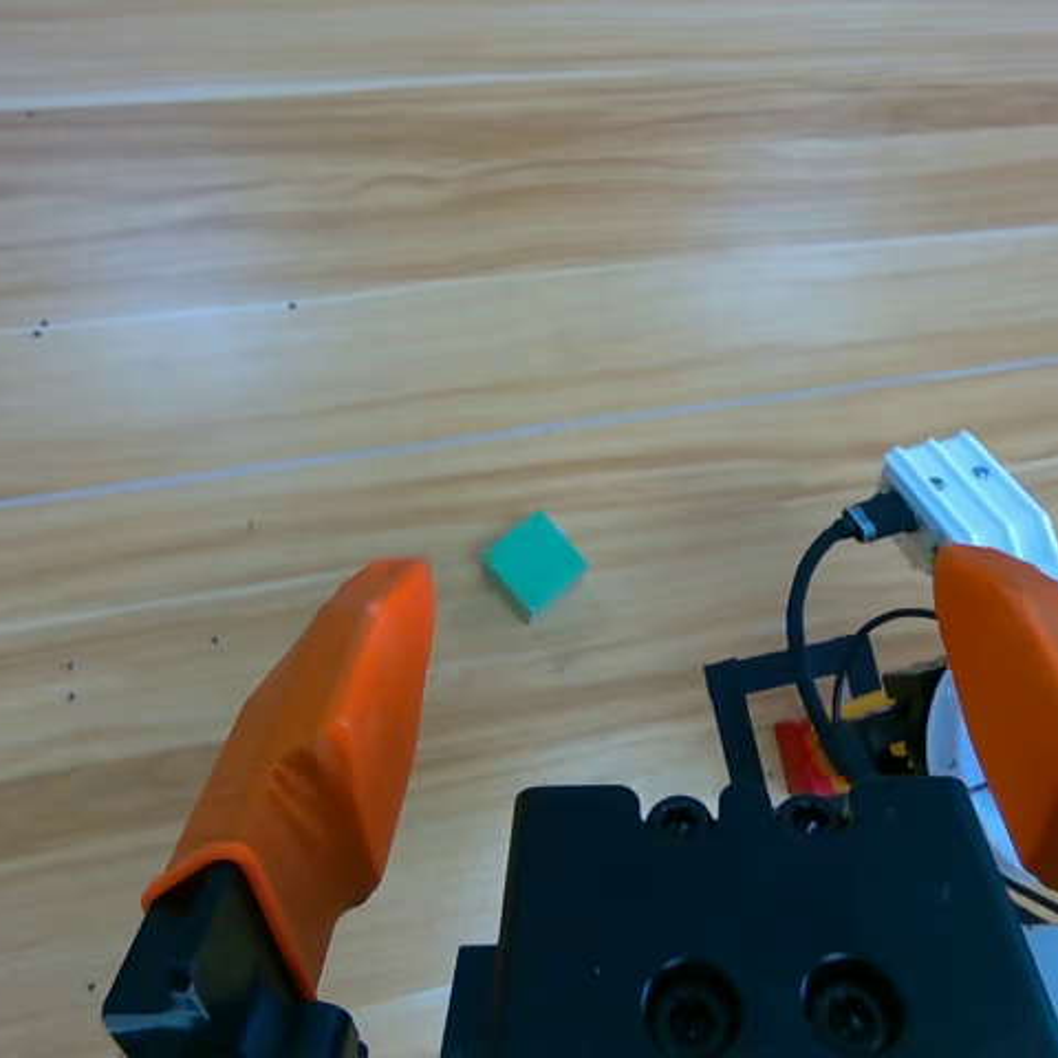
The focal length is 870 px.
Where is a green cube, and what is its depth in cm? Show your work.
Position in the image: (534, 563)
Opposite edges: (501, 591), (565, 538)
Span in the image = sqrt((565 - 501)^2 + (591 - 538)^2) = 83 px
Real span ≈ 4.4 cm
Depth = focal length * real span / span in the image = 870 * 4.4 / 83 = 46.1 cm
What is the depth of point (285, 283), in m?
0.509
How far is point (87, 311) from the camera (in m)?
0.486
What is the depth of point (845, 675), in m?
0.503
